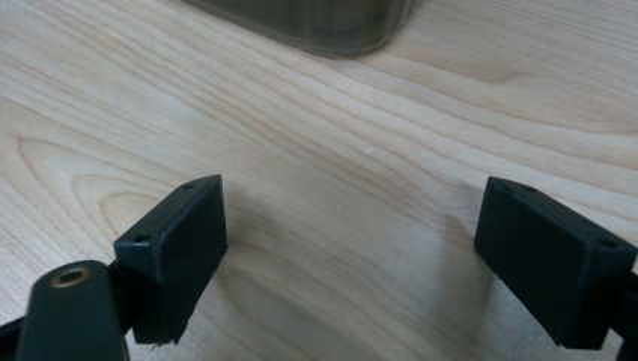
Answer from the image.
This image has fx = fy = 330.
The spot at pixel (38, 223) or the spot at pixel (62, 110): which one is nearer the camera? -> The spot at pixel (38, 223)
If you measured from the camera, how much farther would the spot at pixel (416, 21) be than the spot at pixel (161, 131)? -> Around 1.1 inches
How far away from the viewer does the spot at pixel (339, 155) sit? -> Around 4.6 inches
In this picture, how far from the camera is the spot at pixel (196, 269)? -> Around 2.9 inches
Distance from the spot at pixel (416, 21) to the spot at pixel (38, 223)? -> Around 6.6 inches
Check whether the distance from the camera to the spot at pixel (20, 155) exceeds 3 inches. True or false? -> True
